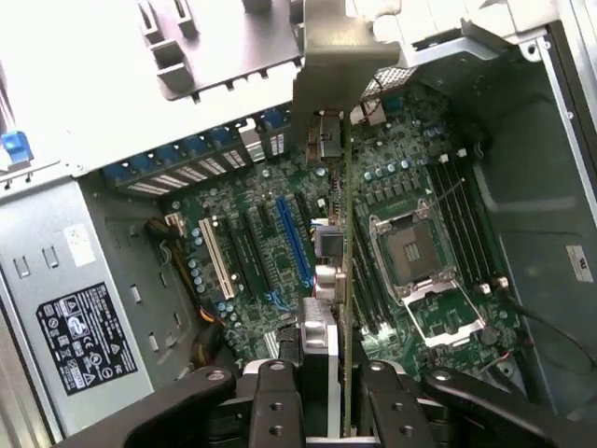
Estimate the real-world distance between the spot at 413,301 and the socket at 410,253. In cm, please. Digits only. 5.1
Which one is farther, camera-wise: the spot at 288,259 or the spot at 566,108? spot at 288,259
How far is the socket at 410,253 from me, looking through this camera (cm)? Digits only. 39.4
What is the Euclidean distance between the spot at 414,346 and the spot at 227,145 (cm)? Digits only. 28.8
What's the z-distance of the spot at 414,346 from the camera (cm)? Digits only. 39.7
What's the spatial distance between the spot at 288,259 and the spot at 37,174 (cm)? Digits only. 23.2
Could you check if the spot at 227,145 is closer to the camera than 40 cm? yes
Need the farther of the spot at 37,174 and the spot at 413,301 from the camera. spot at 413,301
